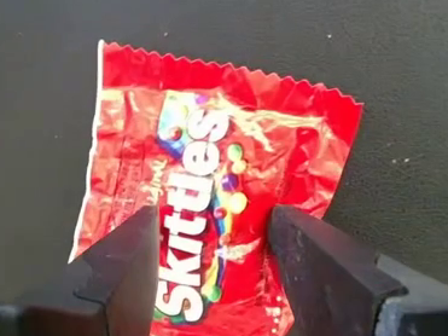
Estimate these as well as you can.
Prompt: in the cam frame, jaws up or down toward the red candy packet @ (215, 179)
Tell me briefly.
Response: Move up in the image.

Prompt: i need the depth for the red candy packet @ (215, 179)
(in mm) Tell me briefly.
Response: About 103 millimetres.

